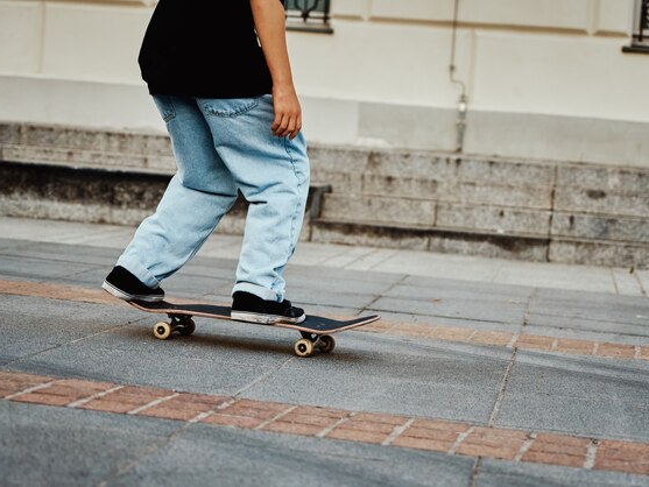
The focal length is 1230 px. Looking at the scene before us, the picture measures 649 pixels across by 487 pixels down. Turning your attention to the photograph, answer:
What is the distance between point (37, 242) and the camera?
933 cm

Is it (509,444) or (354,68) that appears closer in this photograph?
(509,444)

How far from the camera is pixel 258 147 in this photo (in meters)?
5.15

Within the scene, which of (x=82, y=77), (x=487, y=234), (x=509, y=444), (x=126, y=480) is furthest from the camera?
(x=82, y=77)

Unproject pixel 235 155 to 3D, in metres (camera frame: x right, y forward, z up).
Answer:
(-0.37, 5.20, 0.37)

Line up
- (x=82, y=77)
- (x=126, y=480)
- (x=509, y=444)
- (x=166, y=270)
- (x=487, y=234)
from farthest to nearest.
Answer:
1. (x=82, y=77)
2. (x=487, y=234)
3. (x=166, y=270)
4. (x=509, y=444)
5. (x=126, y=480)

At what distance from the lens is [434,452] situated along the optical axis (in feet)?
12.3

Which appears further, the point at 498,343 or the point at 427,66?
the point at 427,66

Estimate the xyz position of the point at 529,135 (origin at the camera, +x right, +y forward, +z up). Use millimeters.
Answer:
(2075, 12497, 1090)

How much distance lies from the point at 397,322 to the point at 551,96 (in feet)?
21.3

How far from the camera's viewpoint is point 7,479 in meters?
3.14

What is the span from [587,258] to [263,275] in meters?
6.40

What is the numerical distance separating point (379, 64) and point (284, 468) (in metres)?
9.76

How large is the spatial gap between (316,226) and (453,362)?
591cm

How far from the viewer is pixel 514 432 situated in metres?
4.09

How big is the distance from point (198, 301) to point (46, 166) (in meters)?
5.18

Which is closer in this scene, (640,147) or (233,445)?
(233,445)

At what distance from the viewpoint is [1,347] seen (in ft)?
16.0

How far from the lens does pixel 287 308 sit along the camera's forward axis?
523 centimetres

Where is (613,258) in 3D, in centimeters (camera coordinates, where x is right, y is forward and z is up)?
(256, 1097, -13)

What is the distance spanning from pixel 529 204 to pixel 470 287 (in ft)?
10.5

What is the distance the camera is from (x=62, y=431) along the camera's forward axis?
11.9 ft

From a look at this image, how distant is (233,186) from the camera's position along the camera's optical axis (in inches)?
216
